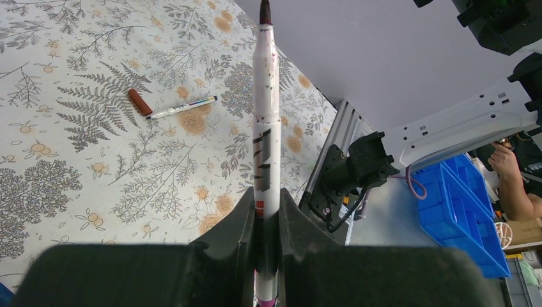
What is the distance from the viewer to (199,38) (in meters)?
0.53

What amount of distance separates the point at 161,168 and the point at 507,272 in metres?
0.99

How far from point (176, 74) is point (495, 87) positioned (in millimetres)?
483

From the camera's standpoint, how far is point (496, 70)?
2.042 feet

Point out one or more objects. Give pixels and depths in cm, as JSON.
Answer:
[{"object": "loose pen", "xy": [182, 108], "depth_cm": 42.5}, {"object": "red cap", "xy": [139, 103], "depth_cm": 38.3}]

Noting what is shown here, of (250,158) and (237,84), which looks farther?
(237,84)

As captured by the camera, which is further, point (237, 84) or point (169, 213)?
point (237, 84)

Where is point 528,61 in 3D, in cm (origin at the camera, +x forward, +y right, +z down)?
(36.7, 34.5, -12.6)

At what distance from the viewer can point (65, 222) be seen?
28.2 centimetres

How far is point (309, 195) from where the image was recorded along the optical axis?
52.4 cm

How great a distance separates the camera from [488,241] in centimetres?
86.6

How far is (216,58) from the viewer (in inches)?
21.04

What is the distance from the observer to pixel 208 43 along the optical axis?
54.0cm

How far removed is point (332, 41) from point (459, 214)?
638 millimetres

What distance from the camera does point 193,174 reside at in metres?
0.40

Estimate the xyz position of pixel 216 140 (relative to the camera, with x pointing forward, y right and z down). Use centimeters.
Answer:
(45.0, -9.0, -2.5)

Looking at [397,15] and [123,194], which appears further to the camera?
[397,15]
